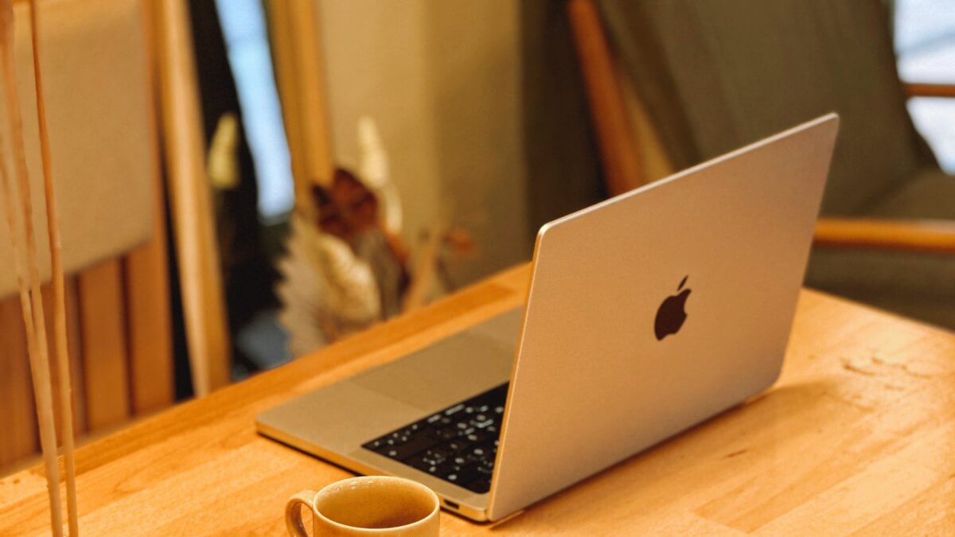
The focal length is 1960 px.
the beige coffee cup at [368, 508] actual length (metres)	0.09
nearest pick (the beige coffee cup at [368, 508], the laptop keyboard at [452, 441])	beige coffee cup
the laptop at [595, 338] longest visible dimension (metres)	0.36
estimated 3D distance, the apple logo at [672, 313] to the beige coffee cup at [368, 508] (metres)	0.27
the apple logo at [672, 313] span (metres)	0.05
